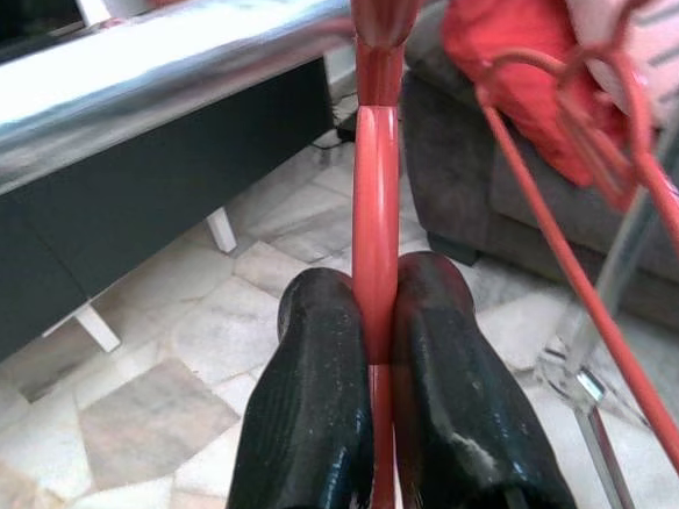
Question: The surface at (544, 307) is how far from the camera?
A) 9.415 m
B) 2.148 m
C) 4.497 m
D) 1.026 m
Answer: D)

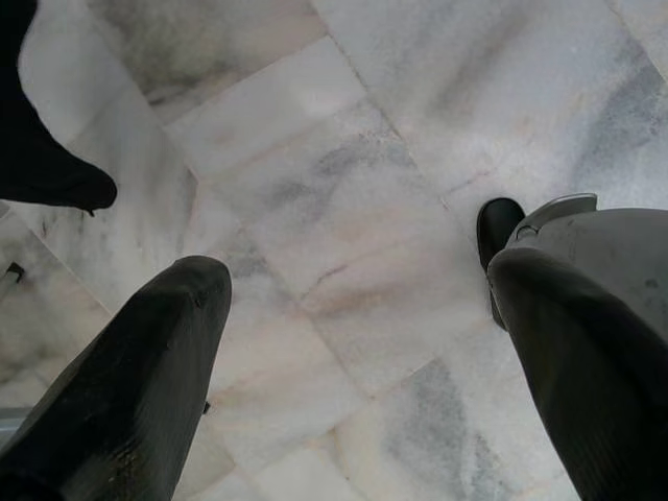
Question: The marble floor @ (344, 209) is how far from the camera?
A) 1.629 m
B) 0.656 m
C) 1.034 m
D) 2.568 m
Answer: B)

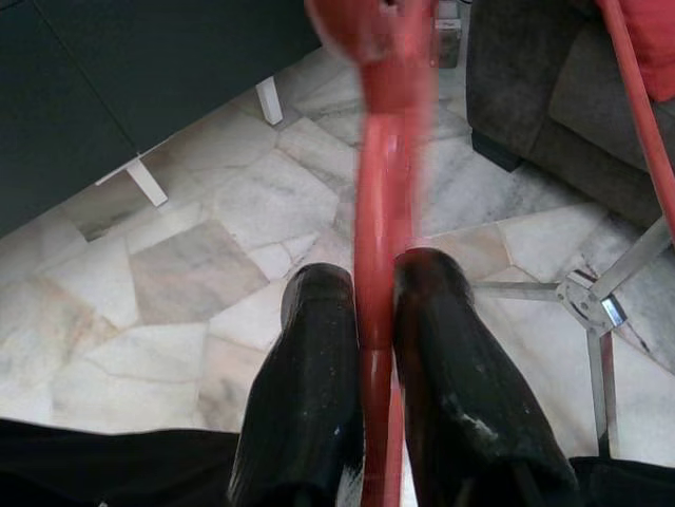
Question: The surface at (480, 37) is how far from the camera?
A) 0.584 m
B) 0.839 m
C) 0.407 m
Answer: B)

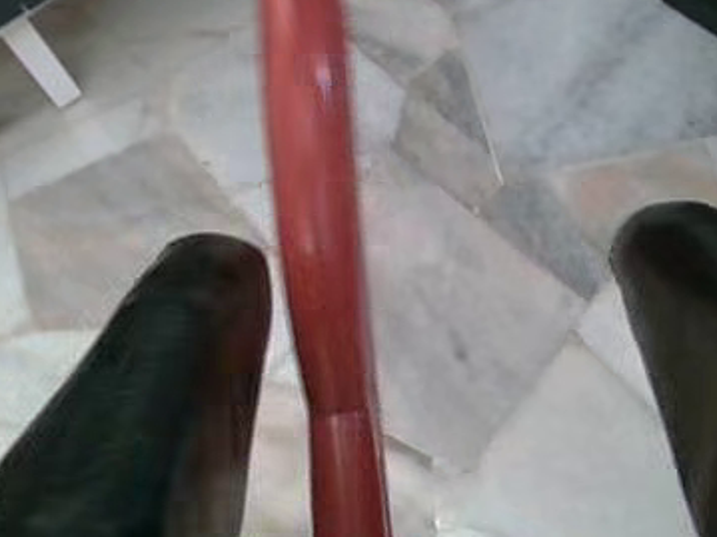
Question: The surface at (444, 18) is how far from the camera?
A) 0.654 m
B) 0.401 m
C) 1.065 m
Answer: C)

